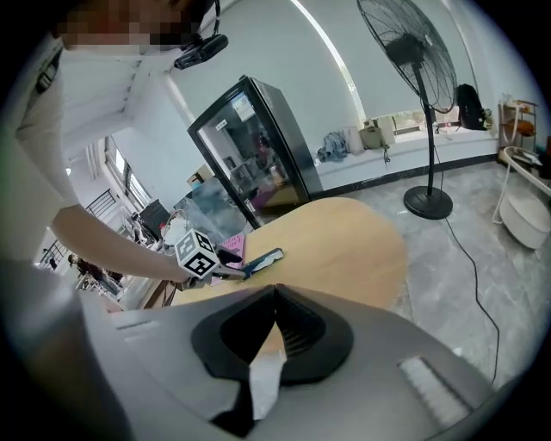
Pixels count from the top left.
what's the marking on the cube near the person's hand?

black and white square marker pattern

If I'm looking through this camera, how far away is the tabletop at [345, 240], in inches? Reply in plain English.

The camera is 13.7 inches from the tabletop at [345, 240].

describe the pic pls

A fisheye view over a gripper shows a person reaching over a light wooden table with a marker cube by their hand, with a glass-door cabinet and a standing fan behind.

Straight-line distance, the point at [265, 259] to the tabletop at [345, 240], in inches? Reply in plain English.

9.9 inches

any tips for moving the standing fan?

Unplug it first, then hold it by the pole and keep the trailing cable clear.

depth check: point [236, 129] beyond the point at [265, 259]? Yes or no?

Yes.

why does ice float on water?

Water expands as it freezes, so ice is less dense than liquid water.

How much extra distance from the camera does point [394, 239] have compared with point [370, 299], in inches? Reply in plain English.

2.3 inches.

